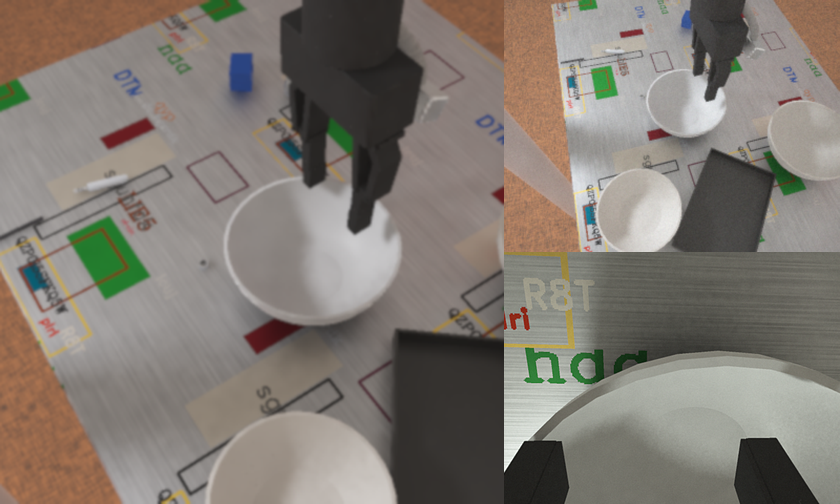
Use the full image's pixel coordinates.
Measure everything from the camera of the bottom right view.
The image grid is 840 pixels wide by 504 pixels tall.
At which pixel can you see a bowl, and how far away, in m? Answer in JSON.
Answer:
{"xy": [705, 425], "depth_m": 0.157}

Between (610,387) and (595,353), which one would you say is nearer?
(610,387)

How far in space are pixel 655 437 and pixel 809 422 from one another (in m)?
0.072

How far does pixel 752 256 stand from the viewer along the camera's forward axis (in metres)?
0.129

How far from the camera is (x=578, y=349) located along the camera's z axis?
141 millimetres

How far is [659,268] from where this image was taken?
129 millimetres

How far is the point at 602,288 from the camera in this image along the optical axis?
0.131 meters

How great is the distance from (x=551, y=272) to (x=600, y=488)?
4.17 inches

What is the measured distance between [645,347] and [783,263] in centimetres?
6.8

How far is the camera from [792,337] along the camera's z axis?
145 millimetres

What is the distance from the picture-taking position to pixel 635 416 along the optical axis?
15.1 centimetres

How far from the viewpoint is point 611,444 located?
0.155 m

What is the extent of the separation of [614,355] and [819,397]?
86 mm

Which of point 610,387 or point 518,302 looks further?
point 518,302

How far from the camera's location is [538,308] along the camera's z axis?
132 millimetres

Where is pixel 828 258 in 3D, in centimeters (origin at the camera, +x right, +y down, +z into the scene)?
(6.4, -4.9, 13.1)

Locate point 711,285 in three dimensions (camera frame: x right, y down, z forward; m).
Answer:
(0.017, -0.039, 0.133)
